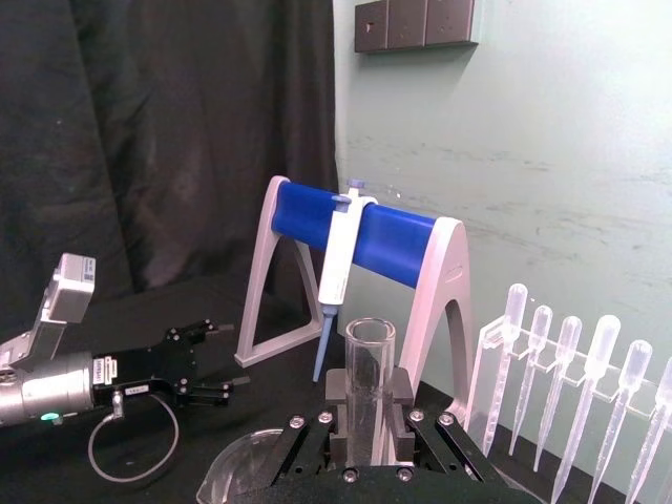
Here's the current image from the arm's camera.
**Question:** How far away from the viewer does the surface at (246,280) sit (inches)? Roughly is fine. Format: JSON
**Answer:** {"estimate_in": 35}

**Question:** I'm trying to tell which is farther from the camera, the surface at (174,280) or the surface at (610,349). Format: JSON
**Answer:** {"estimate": "surface at (174,280)"}

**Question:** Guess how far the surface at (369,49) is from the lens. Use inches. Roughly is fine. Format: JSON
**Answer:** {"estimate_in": 32}

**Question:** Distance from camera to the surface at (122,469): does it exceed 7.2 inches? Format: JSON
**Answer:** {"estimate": true}

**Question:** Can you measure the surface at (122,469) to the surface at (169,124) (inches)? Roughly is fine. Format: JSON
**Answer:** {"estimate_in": 23}

